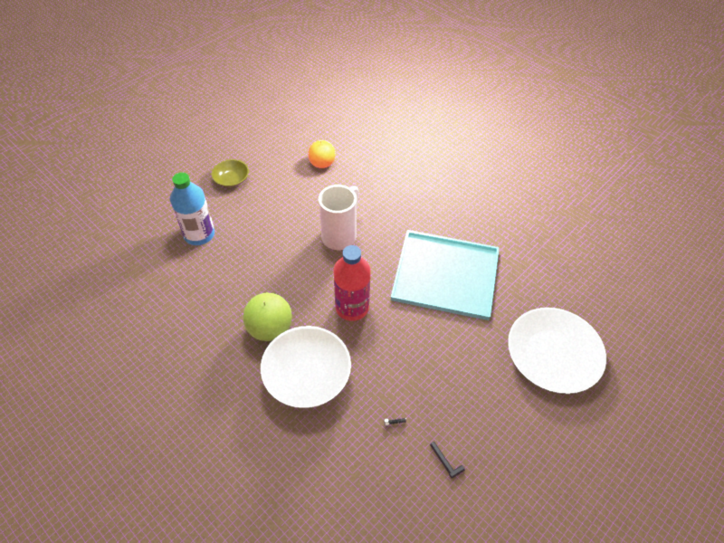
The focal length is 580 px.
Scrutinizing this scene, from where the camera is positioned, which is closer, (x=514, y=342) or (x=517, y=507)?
(x=517, y=507)

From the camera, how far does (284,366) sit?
0.990 meters

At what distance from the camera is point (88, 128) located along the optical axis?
1354 mm

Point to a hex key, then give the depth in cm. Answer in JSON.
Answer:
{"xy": [445, 462], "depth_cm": 89.5}

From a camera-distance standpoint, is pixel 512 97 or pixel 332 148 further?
pixel 512 97

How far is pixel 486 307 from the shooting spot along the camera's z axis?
107.0 centimetres

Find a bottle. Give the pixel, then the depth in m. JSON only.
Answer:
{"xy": [352, 284], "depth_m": 0.961}

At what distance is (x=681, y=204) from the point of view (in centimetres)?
123.3

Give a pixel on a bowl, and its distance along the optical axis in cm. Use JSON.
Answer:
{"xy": [230, 173], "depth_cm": 126.6}

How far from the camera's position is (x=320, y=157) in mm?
1244

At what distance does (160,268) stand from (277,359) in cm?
31.9

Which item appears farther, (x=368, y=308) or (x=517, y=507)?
(x=368, y=308)

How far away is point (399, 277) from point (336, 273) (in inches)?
7.08

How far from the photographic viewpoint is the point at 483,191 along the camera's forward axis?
4.098 ft

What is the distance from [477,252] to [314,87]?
63.1 centimetres

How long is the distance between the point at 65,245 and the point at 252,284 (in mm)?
391

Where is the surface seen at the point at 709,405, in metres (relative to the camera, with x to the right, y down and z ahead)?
(0.578, 0.224, 0.964)

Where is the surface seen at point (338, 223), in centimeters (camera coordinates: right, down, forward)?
(-4.5, -9.1, 108.3)

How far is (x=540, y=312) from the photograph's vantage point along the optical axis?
1.044 metres

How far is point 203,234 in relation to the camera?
3.719 ft
